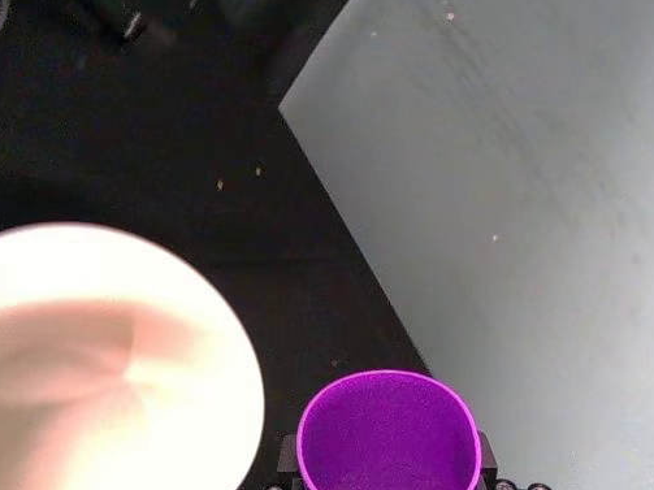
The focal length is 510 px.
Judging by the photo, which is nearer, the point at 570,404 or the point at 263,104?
the point at 263,104

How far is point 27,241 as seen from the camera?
0.206 m

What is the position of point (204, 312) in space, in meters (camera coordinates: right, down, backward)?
(-0.060, 0.033, -0.253)

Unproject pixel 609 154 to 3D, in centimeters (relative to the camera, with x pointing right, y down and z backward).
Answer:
(36.9, -11.9, -65.5)

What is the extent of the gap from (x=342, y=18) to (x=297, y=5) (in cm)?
11.5

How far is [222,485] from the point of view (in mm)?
195

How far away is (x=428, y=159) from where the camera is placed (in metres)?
0.821

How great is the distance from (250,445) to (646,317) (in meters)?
0.604

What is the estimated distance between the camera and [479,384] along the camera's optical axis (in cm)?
76.7

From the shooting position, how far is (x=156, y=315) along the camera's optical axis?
0.841 ft

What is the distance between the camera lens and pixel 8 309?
21.6 cm

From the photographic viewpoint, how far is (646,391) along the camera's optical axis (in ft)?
2.053

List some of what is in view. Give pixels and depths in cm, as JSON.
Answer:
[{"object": "cup", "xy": [388, 451], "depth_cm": 16.2}]

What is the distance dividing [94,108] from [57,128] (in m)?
0.041

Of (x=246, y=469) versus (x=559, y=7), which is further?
(x=559, y=7)

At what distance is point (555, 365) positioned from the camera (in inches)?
27.40

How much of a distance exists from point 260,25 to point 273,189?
512 mm

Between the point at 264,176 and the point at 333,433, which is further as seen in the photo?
the point at 264,176
